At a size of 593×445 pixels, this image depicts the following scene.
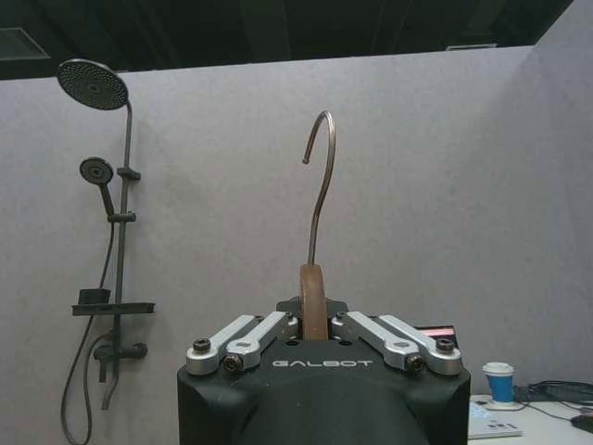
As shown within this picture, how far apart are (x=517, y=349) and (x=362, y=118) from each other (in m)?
1.08

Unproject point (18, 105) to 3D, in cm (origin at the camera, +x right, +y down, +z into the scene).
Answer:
(-124.7, -54.6, 163.6)

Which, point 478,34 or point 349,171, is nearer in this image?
point 349,171

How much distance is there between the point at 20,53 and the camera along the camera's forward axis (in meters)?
3.74

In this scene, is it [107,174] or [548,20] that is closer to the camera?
[107,174]

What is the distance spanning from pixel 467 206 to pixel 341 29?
123.32 inches

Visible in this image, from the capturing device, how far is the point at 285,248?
144.5cm

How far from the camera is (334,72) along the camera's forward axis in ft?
5.24

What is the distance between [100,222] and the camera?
150.0 cm

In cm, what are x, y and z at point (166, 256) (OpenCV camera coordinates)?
(-50.9, 12.7, 146.0)

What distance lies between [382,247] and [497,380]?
579 mm

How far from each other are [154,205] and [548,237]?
5.210 feet

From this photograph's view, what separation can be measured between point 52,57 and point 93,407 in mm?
3889

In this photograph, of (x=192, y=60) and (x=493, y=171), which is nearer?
(x=493, y=171)

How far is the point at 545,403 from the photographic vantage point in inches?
44.08

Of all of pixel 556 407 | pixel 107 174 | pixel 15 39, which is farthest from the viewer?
pixel 15 39

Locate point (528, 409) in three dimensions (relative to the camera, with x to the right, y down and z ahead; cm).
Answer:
(70.3, 55.0, 106.7)

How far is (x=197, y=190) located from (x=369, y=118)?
78.8cm

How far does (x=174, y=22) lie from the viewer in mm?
3615

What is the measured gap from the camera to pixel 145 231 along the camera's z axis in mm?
1487

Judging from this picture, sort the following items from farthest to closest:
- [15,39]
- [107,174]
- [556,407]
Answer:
[15,39]
[107,174]
[556,407]

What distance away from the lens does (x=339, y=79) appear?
1.59 m

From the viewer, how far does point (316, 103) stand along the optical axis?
1.57 metres
